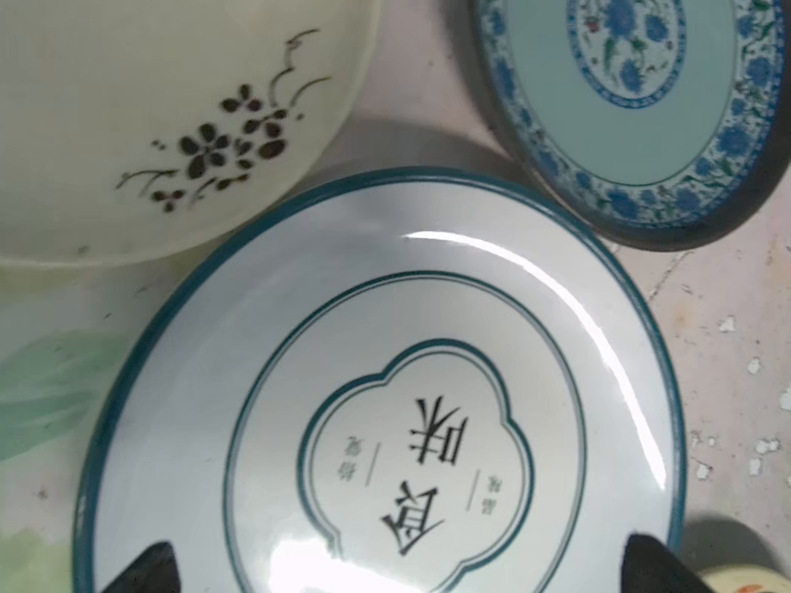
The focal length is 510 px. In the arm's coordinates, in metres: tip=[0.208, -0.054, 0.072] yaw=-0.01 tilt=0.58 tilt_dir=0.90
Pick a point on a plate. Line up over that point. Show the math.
Plate: pixel (390, 433)
Spot straight below the gripper: (326, 431)
Offset right in the image ≈ 0.020 m
Offset up in the image ≈ -0.003 m
Image right, in the arm's axes = (cos(yaw), sin(yaw)) = (cos(-0.01), sin(-0.01)) = (1.000, -0.010)
Image up, in the arm's axes = (-sin(yaw), cos(yaw)) = (0.010, 1.000)
Move = offset right × image right + offset up × image up = 0.020 × (1.000, -0.010) + (-0.003) × (0.010, 1.000) = (0.020, -0.003) m
Goal = tip + move = (0.208, -0.054) + (0.020, -0.003) = (0.228, -0.057) m
Length of the move = √(0.020² + (-0.003)²) = 0.02022 m
Lined up already (within 0.02 m)? 0.02022 ≥ 0.02, so no
